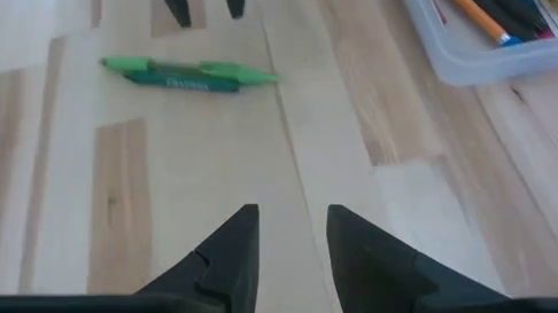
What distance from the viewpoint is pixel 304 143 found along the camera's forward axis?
0.238 metres

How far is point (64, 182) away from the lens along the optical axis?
24.0 centimetres

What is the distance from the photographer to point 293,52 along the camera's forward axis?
10.73 inches

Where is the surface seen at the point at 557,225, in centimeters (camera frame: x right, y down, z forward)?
(14.8, 3.7, 20.5)

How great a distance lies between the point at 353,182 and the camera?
224mm

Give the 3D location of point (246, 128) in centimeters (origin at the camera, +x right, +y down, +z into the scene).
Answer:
(-2.2, -1.8, 24.7)

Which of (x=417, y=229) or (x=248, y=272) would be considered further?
(x=417, y=229)

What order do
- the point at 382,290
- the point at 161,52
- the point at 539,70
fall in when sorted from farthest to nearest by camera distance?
1. the point at 161,52
2. the point at 539,70
3. the point at 382,290

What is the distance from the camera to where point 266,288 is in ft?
0.659

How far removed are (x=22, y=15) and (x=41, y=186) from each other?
181 millimetres

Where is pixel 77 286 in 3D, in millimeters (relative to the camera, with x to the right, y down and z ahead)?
(-117, 75, 208)

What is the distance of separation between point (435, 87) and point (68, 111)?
0.258m

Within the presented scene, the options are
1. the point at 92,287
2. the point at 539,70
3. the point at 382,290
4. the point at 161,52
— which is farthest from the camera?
the point at 161,52

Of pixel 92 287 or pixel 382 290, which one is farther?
pixel 92 287

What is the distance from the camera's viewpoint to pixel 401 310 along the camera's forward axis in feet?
0.209

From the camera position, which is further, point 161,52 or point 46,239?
point 161,52

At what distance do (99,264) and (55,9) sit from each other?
0.239m

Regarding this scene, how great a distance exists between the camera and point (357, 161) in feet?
0.755

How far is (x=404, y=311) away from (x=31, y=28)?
368mm

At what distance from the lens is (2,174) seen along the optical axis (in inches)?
9.69

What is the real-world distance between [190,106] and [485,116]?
19.2 centimetres

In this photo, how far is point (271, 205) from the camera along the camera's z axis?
22.1 cm

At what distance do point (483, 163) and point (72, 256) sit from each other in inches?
9.84
